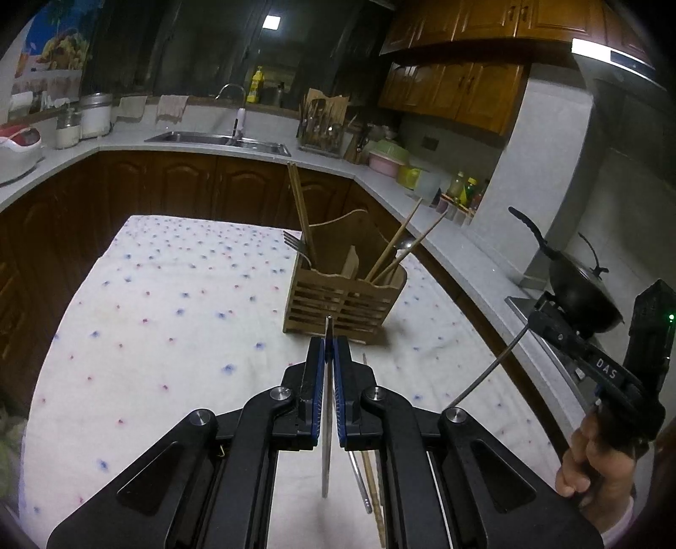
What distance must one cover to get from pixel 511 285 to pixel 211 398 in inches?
33.88

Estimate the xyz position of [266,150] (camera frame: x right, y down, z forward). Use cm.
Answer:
(-31.8, -68.7, 126.8)

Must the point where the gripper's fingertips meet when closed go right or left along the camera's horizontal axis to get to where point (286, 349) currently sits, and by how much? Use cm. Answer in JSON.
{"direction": "left", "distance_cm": 5.4}

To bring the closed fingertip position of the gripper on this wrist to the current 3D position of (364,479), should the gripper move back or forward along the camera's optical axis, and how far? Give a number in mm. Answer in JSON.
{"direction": "forward", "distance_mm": 91}

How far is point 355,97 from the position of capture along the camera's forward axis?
5.296 ft

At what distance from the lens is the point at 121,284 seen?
328mm

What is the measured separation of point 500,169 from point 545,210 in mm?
268

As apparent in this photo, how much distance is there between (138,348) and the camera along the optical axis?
26.3 cm

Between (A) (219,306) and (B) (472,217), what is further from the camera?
(B) (472,217)

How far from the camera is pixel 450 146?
1.332 metres

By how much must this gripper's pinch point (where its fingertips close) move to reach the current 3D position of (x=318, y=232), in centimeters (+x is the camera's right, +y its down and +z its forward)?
(-0.9, -9.7, 22.3)

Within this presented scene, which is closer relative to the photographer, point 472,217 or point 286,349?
point 286,349

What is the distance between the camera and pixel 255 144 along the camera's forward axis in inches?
54.17

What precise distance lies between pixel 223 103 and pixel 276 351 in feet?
5.501

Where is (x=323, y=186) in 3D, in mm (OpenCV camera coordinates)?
(-14, -477, 1309)

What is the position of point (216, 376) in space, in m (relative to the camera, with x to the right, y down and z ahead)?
(-0.132, 0.119, 0.279)

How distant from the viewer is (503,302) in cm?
56.8

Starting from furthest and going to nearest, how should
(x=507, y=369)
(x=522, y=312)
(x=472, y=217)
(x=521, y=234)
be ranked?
(x=472, y=217), (x=521, y=234), (x=522, y=312), (x=507, y=369)

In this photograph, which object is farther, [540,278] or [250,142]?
[250,142]

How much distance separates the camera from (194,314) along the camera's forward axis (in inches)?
13.55

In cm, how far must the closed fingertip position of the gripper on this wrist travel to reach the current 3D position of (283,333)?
25.3

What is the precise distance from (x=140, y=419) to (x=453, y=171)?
165.8 centimetres

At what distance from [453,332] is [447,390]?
158mm

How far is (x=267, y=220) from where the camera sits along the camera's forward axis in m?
1.350

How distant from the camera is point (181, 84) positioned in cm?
124.9

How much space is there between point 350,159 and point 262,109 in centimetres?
69.0

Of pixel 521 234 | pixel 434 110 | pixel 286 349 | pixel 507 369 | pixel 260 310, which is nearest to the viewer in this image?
pixel 286 349
